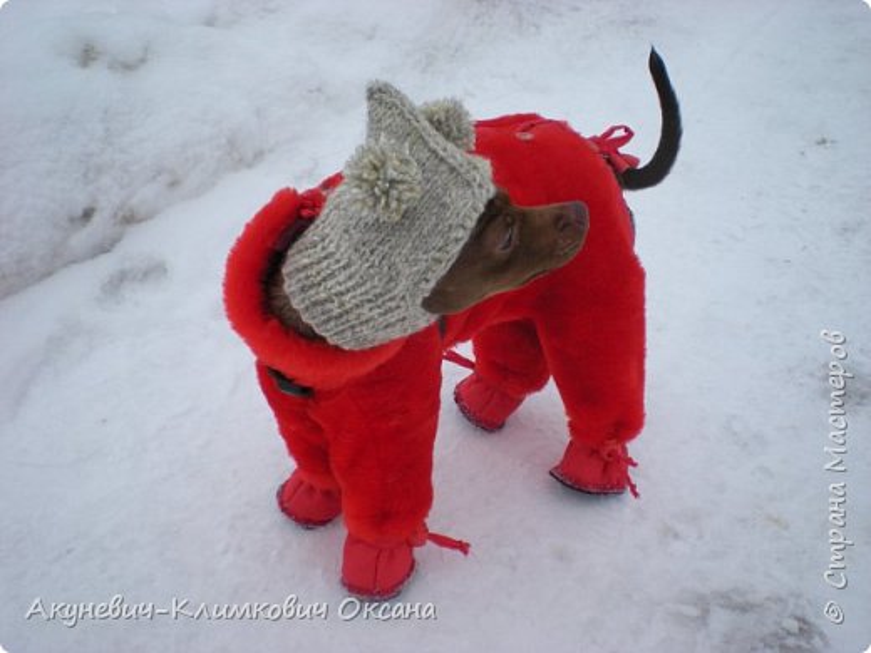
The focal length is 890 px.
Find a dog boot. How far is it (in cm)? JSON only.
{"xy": [386, 565], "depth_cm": 67.5}
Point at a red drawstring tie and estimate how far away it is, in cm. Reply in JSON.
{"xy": [441, 541], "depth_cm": 68.4}
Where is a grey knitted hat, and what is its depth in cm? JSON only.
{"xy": [389, 223], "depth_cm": 48.4}
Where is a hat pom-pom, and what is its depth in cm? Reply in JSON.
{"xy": [384, 178], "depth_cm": 47.0}
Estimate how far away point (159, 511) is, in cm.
73.0
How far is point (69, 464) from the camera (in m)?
0.756
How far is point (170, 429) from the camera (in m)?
0.788
